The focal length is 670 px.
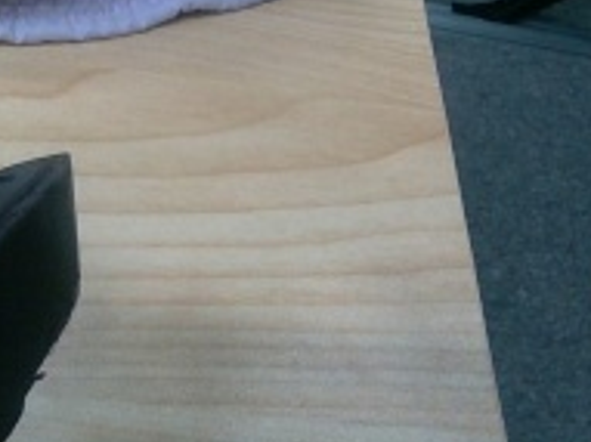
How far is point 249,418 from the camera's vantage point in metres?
0.119

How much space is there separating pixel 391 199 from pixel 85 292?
7.1 cm

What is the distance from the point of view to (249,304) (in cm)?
13.3

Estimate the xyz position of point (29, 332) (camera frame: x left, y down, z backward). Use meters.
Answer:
(0.032, 0.013, -0.080)

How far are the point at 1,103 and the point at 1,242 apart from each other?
0.095 meters

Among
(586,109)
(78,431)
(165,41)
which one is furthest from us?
(586,109)

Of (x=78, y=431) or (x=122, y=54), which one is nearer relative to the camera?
(x=78, y=431)

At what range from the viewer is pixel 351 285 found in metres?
0.140

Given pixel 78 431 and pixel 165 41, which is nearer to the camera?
pixel 78 431

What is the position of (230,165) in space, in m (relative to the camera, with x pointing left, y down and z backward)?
(0.015, -0.013, -0.155)

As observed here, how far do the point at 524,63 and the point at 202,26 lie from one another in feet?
3.800

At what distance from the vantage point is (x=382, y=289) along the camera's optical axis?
14.1cm

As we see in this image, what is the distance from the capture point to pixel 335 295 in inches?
5.45

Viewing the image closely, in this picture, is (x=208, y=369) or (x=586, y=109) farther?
(x=586, y=109)

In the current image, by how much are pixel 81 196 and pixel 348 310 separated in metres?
0.061

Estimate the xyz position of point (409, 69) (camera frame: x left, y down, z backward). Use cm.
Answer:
(-3.2, -4.3, -18.8)

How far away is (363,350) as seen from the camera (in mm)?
132

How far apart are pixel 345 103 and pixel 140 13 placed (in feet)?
0.198

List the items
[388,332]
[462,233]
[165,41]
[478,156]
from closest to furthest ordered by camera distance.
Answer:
[388,332], [462,233], [165,41], [478,156]

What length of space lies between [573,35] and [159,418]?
1.385 meters

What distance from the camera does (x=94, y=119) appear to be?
6.15 inches

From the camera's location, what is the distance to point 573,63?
125.5cm

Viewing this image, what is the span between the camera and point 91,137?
0.500 feet
